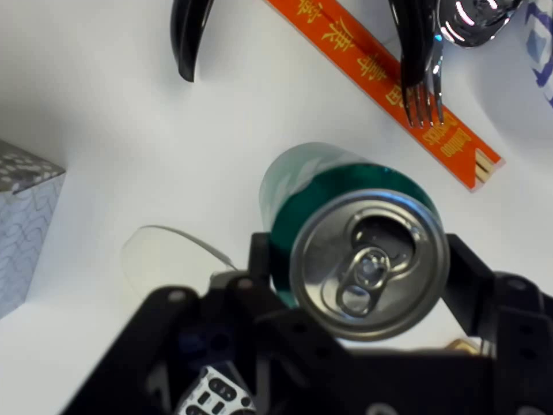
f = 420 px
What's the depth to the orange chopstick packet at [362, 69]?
27.1 cm
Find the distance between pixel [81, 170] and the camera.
29.6 cm
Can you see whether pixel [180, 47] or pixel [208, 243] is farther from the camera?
pixel [208, 243]
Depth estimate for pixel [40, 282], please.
31.5 cm
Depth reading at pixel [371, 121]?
28.1 cm
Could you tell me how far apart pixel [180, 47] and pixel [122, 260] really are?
15.6 cm
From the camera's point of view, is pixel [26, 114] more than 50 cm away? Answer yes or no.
no
